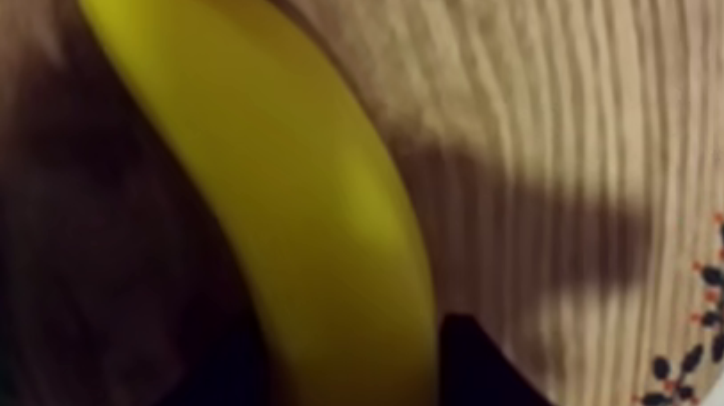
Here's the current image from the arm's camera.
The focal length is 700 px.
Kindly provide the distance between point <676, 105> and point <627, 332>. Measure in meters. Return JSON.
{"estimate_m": 0.054}
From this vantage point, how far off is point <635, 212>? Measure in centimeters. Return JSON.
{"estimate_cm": 14.4}
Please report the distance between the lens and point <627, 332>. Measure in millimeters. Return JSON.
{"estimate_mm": 152}
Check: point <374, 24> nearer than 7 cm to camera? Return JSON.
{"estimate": false}
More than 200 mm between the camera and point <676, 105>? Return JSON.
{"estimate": false}
